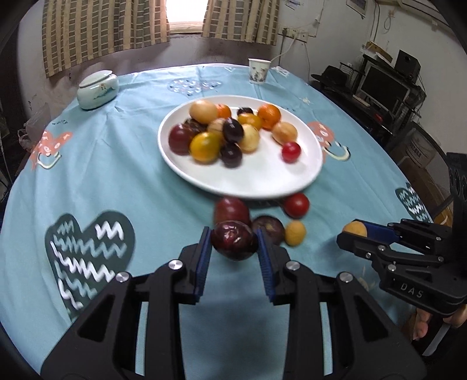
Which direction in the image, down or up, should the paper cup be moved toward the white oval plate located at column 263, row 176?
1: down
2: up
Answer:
1
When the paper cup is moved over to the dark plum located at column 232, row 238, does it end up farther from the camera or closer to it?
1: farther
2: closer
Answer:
2
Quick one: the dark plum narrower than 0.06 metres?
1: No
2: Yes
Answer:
2
